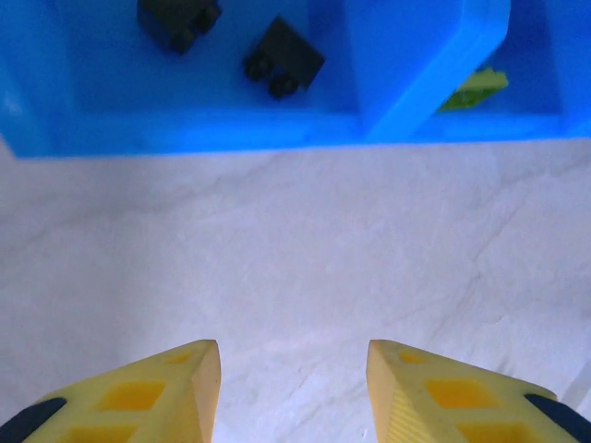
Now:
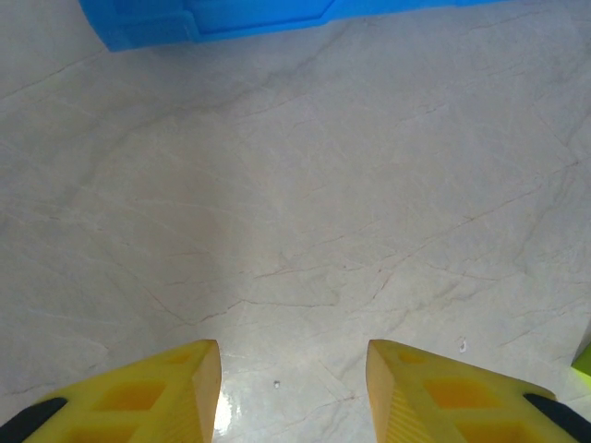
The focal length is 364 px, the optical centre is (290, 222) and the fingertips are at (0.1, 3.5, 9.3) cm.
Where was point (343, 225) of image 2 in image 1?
[271, 330]
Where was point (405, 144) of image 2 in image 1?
[340, 255]
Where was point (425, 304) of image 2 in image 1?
[336, 399]
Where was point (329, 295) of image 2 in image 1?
[247, 395]
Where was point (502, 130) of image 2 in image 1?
[426, 246]
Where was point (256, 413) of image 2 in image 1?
out of view
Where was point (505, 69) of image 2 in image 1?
[436, 193]
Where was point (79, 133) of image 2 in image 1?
out of view
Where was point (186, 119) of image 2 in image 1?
[119, 219]
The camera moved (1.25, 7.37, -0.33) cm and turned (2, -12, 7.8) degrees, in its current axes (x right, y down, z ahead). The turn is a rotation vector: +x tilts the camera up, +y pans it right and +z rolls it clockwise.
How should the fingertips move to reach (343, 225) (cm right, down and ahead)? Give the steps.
Same point in image 1: (271, 330)
Lens distortion: small
With the camera's turn undone = (271, 330) rotated by (-2, 12, -7.8) degrees = (364, 342)
Parallax in y = 342 - 225 = 117 px
Pixels from centre = 342 - 222 = 120 px
Depth = (focal length * move down - pixels from centre * move ahead) / parallax = (364 * 7.37 - 120 * (-0.33)) / 117 = (2682.68 - (-39.6)) / 117 = 2722.28 / 117 = 23.3 cm
Right of the camera = (x - centre x) * depth / focal length = (343 - 290) * 23.3 / 364 = 3.4 cm
Down from the camera = (y - centre y) * depth / focal length = (225 - 222) * 23.3 / 364 = 0.2 cm
From the fingertips = (right, down, depth) - fingertips = (3.4, 0.2, 23.3) - (0.1, 3.5, 9.3) = (3.3, -3.3, 14.0) cm
If I closed now, would that point be between the fingertips? no
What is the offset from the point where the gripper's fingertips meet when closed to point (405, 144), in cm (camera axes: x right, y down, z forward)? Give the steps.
Same point in image 1: (340, 255)
Lens distortion: small
With the camera's turn undone = (340, 255) rotated by (-2, 12, -7.8) degrees = (427, 257)
Parallax in y = 257 - 144 = 113 px
Pixels from centre = 257 - 222 = 35 px
Depth = (focal length * move down - pixels from centre * move ahead) / parallax = (364 * 7.37 - 35 * (-0.33)) / 113 = (2682.68 - (-11.55)) / 113 = 2694.23 / 113 = 23.8 cm
Right of the camera = (x - centre x) * depth / focal length = (405 - 290) * 23.8 / 364 = 7.5 cm
Down from the camera = (y - centre y) * depth / focal length = (144 - 222) * 23.8 / 364 = -5.1 cm
From the fingertips = (right, down, depth) - fingertips = (7.5, -5.1, 23.8) - (0.1, 3.5, 9.3) = (7.4, -8.6, 14.5) cm
If I closed now, would that point be between the fingertips? no
